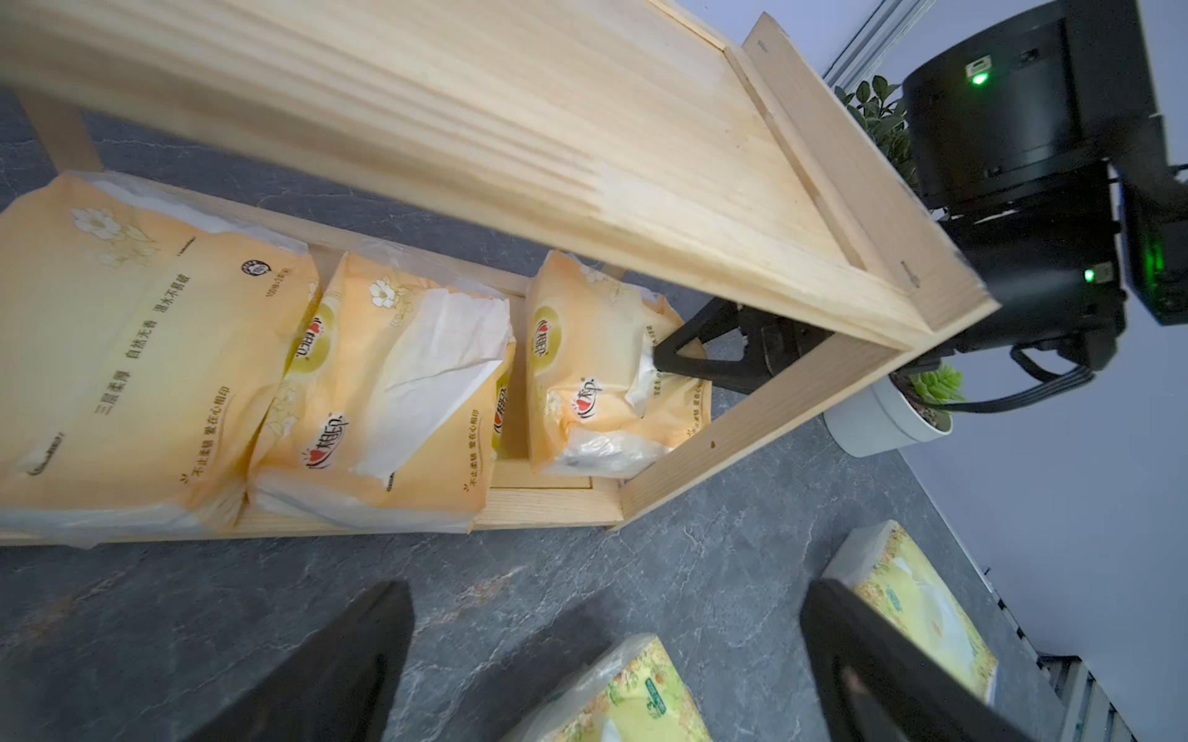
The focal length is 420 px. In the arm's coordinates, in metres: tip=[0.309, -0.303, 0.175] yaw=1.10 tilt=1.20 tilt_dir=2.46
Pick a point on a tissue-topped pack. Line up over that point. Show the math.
Tissue-topped pack: pixel (381, 428)
Going straight down, the gripper lands at: (450, 668)
Offset right in the image ~ -0.060 m
Offset up in the image ~ 0.072 m
Image right, in the arm's axes = (cos(yaw), sin(yaw)) = (cos(1.10), sin(1.10)) = (0.454, 0.891)
Image up, in the arm's axes = (-sin(yaw), cos(yaw)) = (-0.891, 0.454)
Move = offset right * image right + offset up * image up = -0.060 * (0.454, 0.891) + 0.072 * (-0.891, 0.454) = (-0.091, -0.021) m
Target = tip + move = (0.309, -0.303) + (-0.091, -0.021) = (0.218, -0.324) m
Distance to move = sqrt((-0.091)**2 + (-0.021)**2) = 0.093 m
Lined up to begin with (within 0.02 m)? 0.093 >= 0.02, so no
